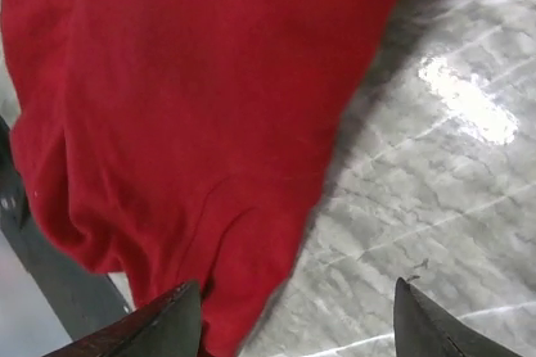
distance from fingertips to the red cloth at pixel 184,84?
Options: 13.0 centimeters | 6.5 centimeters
13.0 centimeters
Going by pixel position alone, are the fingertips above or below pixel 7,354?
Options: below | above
above
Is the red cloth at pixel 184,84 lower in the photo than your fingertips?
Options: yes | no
no
